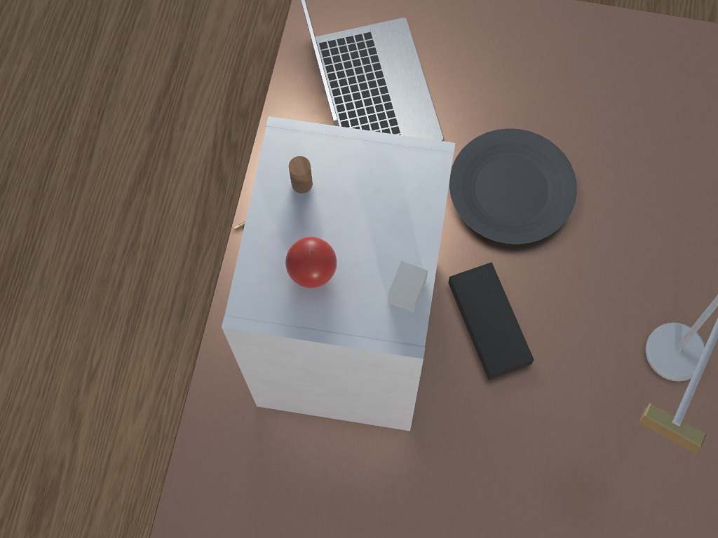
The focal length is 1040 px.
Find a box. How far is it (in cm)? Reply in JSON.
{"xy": [490, 321], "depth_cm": 191.4}
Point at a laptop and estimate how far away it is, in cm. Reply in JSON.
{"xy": [376, 79], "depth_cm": 212.2}
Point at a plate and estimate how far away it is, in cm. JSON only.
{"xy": [512, 185], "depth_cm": 204.4}
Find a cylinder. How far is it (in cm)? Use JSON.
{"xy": [301, 174], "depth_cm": 145.9}
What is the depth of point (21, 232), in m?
2.861
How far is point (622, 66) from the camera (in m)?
2.142
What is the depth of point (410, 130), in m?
2.080
